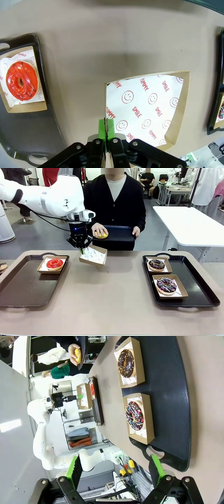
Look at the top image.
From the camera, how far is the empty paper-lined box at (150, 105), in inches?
6.7 in
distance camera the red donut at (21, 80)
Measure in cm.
24.3 cm
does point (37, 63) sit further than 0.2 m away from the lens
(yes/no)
Yes
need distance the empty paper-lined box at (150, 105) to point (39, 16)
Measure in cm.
30.1 cm
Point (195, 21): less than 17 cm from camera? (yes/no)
No
